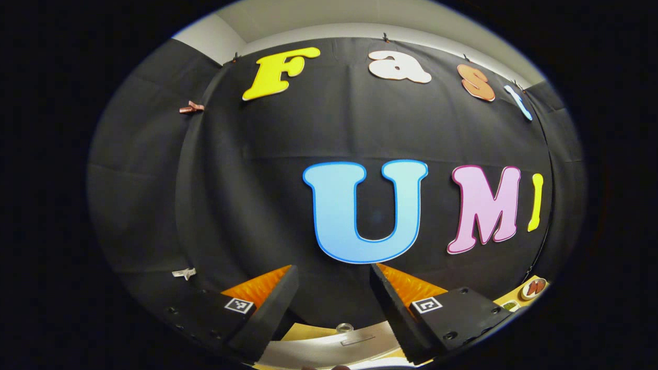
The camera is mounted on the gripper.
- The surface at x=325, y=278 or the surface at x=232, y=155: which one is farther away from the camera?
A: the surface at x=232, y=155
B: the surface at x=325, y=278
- A
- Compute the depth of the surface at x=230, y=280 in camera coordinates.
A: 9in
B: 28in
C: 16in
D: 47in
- C
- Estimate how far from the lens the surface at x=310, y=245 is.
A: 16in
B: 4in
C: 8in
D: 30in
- A
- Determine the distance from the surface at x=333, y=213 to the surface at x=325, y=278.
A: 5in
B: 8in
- B
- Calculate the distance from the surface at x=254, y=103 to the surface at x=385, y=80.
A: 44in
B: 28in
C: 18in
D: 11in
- C
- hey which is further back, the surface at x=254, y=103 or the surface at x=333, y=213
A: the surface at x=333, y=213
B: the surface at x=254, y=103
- B
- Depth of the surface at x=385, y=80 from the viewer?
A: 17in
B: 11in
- A
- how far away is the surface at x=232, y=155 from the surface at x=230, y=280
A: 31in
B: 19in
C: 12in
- B
